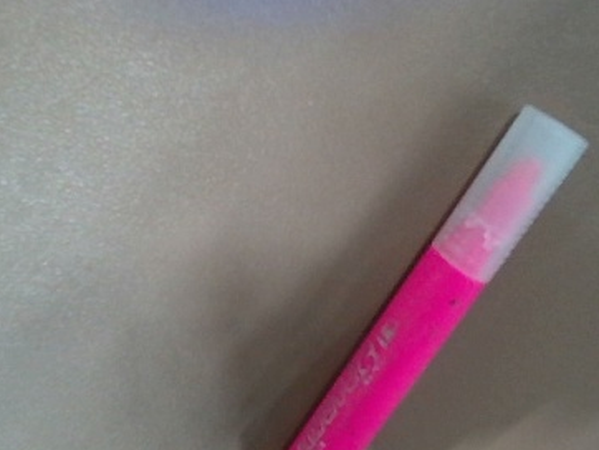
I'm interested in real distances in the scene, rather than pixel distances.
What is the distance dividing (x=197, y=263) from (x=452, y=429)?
0.255ft

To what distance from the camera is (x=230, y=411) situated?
0.161 metres

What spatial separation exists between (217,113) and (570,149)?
0.076 metres

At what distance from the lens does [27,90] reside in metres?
0.141

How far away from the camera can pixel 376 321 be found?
0.501 ft

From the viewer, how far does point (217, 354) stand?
0.515ft

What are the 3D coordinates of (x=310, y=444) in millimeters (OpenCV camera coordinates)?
(3, 53, 152)

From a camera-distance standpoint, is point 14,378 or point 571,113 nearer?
point 571,113

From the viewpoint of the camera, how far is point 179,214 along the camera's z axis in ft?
0.482

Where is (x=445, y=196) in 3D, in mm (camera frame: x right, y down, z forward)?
(33, -6, 144)

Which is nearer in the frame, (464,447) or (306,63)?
(306,63)

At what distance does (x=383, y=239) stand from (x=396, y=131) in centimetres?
2.5

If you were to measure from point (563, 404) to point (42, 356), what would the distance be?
0.432ft

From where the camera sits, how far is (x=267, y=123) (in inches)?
5.53

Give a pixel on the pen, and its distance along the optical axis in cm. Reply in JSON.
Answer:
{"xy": [417, 344], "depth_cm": 14.3}

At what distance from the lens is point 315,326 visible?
154mm

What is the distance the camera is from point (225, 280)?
0.151 m
